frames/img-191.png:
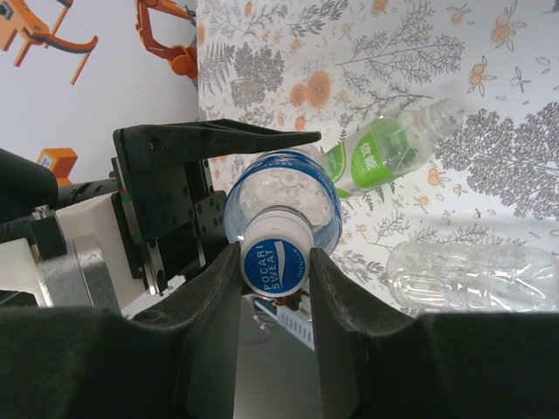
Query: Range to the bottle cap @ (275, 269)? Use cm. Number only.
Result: 13.8
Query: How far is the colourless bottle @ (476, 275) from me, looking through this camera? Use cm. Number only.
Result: 31.9
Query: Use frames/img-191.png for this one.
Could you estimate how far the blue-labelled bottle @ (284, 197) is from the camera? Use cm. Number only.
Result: 16.6
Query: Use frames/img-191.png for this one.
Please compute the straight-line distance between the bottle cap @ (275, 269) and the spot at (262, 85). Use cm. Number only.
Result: 46.1
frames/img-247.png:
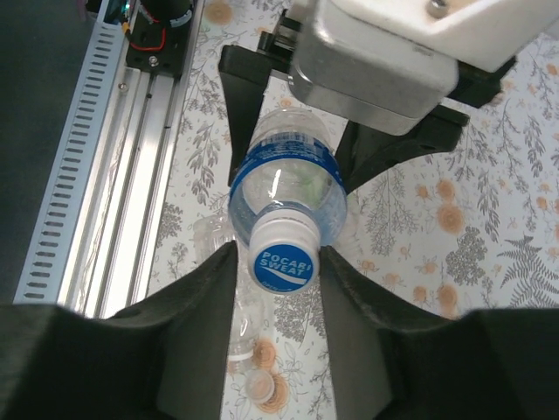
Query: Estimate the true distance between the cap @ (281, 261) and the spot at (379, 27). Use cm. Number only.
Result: 8.7
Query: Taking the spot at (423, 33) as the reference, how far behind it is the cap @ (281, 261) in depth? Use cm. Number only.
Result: 5.1
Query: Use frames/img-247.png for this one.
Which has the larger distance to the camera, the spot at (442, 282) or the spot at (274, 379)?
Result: spot at (442, 282)
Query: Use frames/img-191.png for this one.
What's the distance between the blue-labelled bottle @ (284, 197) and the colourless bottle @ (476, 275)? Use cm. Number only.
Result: 24.6
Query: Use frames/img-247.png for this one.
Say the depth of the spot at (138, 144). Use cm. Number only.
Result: 41.9
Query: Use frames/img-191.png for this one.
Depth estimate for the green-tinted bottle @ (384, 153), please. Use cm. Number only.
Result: 31.5
